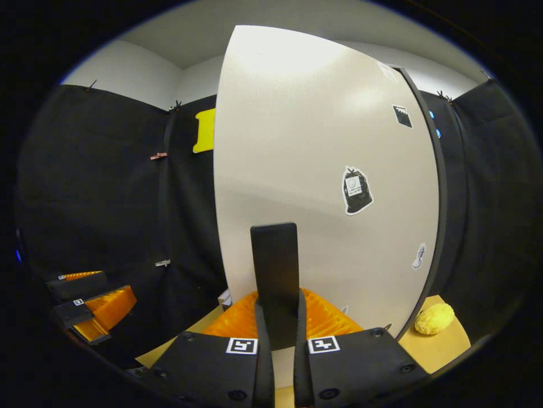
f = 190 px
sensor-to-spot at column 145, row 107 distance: 70.4 centimeters
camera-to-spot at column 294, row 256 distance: 11.3 centimeters
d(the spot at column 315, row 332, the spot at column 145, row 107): 119.7 centimeters
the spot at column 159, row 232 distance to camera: 82.7 centimeters
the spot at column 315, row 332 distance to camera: 7.0 centimeters
